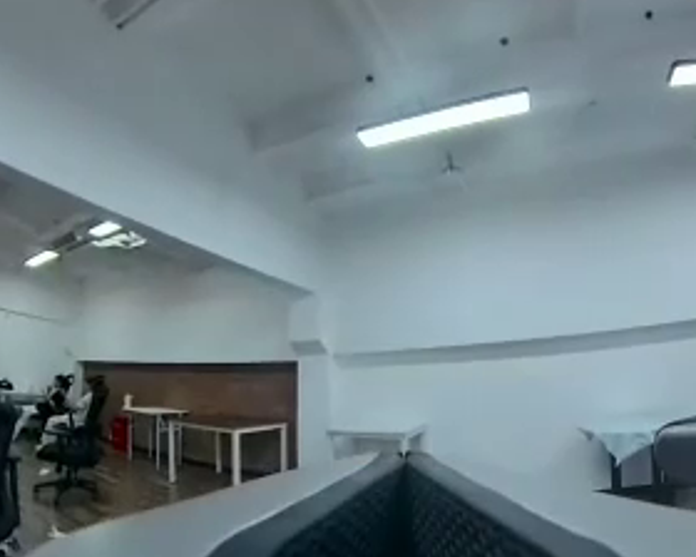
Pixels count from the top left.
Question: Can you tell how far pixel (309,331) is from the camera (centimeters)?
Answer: 438.1 centimeters

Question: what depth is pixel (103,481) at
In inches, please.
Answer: 156.4 inches

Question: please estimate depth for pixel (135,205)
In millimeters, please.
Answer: 2545 millimeters

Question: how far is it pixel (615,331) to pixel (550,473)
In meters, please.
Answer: 1.528 meters

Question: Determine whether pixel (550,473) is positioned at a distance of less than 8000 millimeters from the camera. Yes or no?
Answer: yes

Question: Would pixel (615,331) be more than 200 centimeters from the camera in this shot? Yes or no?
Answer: yes

